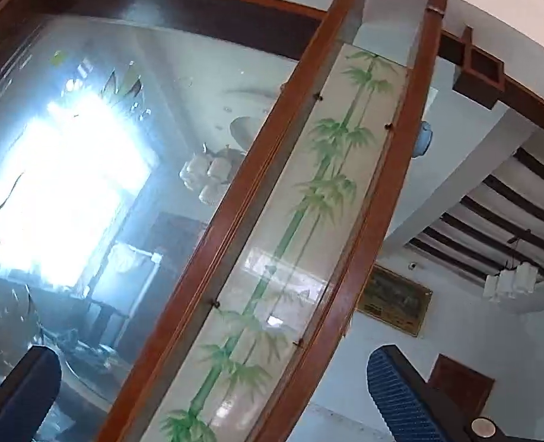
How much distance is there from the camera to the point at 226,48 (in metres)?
1.07

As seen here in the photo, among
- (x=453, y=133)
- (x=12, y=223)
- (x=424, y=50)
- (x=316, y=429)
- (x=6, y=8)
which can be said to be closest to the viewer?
(x=424, y=50)

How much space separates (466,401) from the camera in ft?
11.63

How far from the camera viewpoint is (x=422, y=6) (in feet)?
3.12

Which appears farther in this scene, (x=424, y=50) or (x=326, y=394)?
(x=326, y=394)

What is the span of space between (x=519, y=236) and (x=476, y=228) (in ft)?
1.43

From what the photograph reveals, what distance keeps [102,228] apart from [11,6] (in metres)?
1.09

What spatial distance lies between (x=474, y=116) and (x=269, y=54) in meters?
0.99

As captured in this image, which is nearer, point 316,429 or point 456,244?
point 456,244

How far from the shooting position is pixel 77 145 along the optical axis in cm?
97.5

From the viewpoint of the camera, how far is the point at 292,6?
34.33 inches

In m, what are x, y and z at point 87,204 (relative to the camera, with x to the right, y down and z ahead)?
(-0.503, -0.050, 0.913)

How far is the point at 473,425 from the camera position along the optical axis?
2.88 inches

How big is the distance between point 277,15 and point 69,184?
76.0cm

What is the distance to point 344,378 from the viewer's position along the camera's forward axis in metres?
3.73

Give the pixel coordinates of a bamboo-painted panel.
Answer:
[278,272]

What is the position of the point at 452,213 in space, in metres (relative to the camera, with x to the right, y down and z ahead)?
(1.521, -0.085, 2.802)

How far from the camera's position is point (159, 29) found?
3.636 ft
